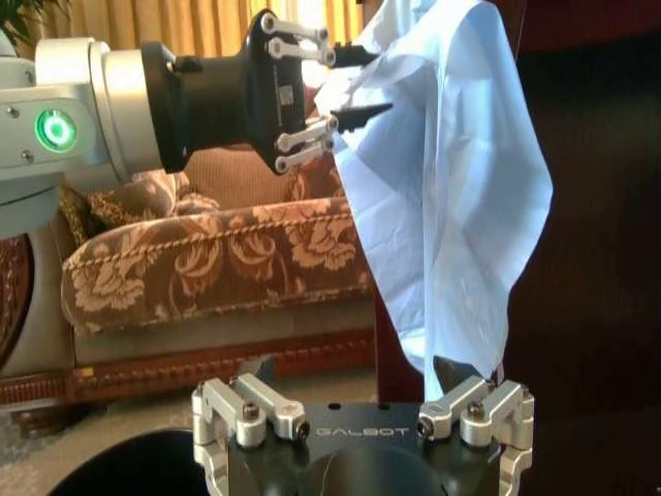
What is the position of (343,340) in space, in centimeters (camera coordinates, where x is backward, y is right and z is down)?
(-108.2, 3.0, 20.9)

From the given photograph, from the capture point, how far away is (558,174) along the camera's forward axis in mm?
707

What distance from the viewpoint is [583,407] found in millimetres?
750

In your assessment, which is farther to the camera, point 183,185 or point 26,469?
point 183,185

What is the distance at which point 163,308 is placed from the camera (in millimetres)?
935

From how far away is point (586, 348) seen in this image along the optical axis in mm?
744

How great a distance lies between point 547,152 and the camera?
0.703 metres

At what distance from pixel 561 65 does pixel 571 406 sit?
21.99 inches

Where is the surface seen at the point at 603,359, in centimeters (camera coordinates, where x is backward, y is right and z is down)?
(-74.6, 60.4, 17.7)

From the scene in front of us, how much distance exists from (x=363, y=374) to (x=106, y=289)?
32.06 inches

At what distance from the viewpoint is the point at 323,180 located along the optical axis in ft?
5.126

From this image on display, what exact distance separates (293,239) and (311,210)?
0.089m

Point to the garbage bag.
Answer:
(444, 207)

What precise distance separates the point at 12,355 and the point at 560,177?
148.4cm

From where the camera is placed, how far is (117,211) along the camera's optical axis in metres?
1.037

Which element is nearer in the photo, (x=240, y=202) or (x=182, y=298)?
(x=182, y=298)

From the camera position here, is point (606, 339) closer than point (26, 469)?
Yes

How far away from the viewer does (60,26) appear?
225.8cm
